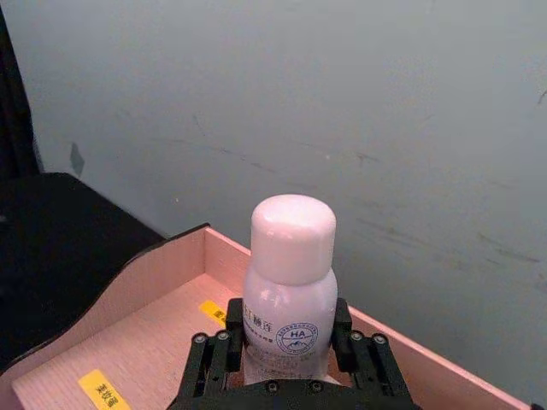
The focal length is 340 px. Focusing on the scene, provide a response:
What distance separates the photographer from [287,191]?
361 millimetres

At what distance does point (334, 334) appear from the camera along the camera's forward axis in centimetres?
14.6

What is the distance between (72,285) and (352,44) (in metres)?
0.434

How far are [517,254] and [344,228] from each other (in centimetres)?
13.8

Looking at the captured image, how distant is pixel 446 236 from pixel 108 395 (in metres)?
0.274

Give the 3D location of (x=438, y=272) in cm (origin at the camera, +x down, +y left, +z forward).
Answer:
(5.6, -14.1, 28.1)

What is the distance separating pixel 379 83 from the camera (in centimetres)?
26.5

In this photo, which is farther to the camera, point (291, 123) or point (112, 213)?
point (112, 213)

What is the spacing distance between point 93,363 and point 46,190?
551 millimetres

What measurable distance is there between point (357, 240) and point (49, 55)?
26.73 inches

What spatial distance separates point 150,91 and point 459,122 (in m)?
0.392

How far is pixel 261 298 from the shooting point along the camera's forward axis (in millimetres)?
132

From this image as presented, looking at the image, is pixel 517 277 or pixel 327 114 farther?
pixel 327 114

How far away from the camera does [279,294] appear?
0.421 ft

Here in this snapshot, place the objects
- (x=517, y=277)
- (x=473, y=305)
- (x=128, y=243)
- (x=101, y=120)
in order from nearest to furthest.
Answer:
(x=517, y=277) < (x=473, y=305) < (x=128, y=243) < (x=101, y=120)

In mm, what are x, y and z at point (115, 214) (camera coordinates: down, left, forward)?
(18, 282, 609)

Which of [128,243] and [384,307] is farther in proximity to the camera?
[128,243]

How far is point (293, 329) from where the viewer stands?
131mm

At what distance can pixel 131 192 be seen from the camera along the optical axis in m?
0.595

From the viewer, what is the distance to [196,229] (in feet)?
1.050

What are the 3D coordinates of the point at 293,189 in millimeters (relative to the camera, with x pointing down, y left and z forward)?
(-17, -23, 355)

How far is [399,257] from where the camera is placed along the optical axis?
301 mm

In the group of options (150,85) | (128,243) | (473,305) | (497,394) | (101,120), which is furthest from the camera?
(101,120)
